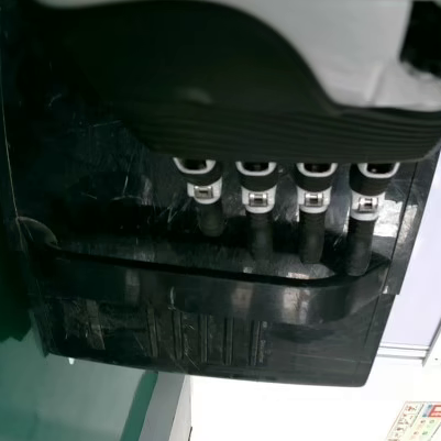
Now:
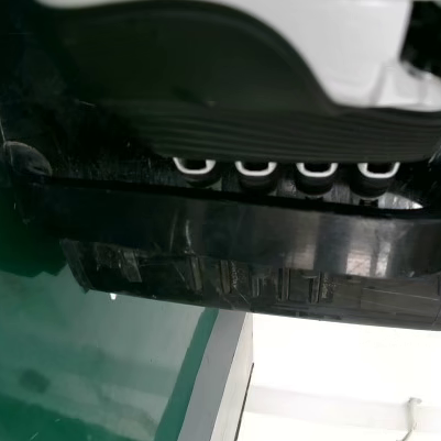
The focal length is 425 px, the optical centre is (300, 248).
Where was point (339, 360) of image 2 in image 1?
[274, 422]
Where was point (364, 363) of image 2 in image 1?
[299, 424]
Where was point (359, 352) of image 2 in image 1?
[293, 414]
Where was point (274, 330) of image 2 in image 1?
[210, 395]
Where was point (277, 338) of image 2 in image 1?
[213, 402]
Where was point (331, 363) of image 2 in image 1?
[267, 425]
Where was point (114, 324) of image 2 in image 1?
[67, 388]
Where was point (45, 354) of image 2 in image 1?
[10, 414]
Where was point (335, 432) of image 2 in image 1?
out of view
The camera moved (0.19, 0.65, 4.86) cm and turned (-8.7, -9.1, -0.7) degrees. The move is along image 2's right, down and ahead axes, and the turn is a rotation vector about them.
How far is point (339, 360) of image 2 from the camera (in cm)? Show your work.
In image 1: (274, 422)
Lens distortion: too large to triangulate
Depth ≈ 106.5 cm
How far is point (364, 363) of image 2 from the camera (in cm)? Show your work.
In image 1: (299, 424)
Lens distortion: too large to triangulate
Depth ≈ 105.8 cm
